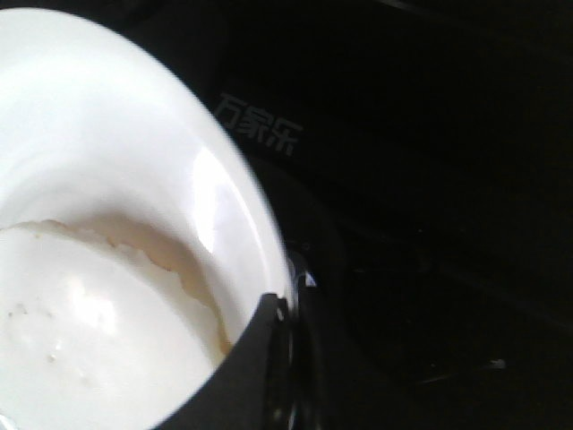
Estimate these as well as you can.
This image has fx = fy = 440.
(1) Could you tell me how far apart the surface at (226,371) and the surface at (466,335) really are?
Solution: 0.131 metres.
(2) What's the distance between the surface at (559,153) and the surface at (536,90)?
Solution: 0.028 metres.
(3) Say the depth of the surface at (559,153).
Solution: 0.177 metres.
